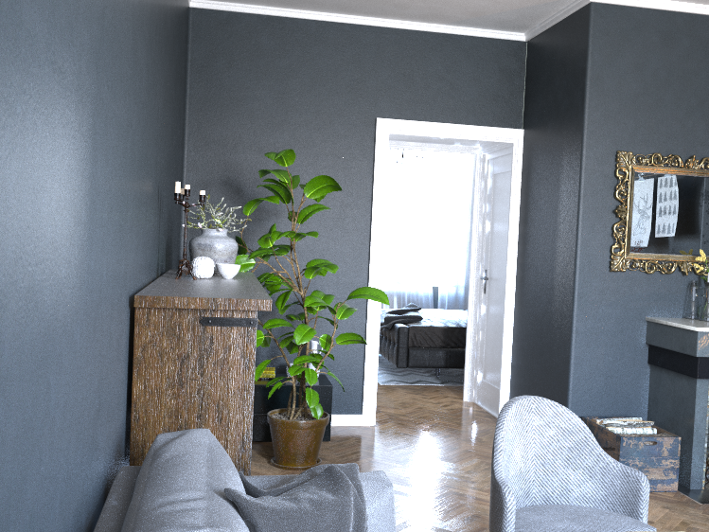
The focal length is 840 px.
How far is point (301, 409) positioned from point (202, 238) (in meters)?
1.35

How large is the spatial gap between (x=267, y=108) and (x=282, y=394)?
2.04 meters

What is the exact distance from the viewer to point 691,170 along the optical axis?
533 cm

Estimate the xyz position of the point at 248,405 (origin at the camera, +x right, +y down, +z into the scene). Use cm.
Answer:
(-37, 48, 292)

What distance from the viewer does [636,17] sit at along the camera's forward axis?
5.27 metres

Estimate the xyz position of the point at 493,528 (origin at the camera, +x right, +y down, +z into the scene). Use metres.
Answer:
(0.48, 0.91, 2.88)

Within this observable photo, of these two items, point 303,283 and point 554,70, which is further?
point 303,283

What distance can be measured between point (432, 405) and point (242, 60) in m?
3.20

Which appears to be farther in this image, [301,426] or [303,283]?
[303,283]

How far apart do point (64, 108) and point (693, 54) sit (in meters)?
4.75

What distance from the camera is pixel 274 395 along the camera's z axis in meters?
5.63

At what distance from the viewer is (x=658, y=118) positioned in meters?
5.32

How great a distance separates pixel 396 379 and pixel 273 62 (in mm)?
3599

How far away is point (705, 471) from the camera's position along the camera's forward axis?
5.03m

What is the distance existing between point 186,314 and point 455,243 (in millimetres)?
8370

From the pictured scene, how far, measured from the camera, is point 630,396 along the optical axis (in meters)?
5.37

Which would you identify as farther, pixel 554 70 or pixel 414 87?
pixel 414 87

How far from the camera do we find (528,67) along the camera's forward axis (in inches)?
247

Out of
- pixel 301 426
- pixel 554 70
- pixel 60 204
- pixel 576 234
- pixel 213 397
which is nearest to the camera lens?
pixel 60 204

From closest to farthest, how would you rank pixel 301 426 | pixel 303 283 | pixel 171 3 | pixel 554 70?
pixel 171 3 < pixel 301 426 < pixel 554 70 < pixel 303 283

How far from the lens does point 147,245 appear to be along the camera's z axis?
3.44 m

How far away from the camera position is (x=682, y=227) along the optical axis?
5.35 m

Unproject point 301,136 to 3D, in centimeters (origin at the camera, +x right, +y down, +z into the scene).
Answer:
(-38, -93, 611)
